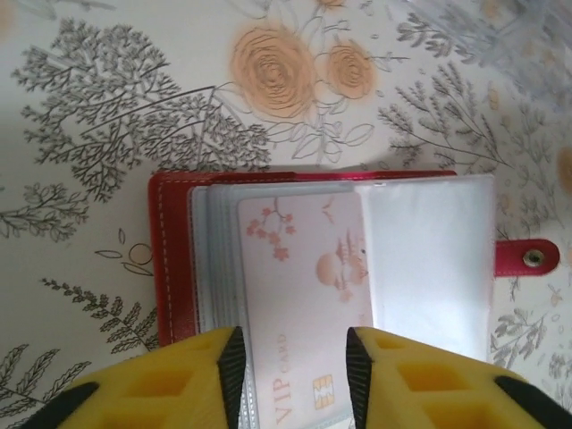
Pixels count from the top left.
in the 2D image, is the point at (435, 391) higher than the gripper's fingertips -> No.
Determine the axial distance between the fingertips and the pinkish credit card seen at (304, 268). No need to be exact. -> 4 centimetres.
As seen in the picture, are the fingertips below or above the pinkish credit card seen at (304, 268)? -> Below.
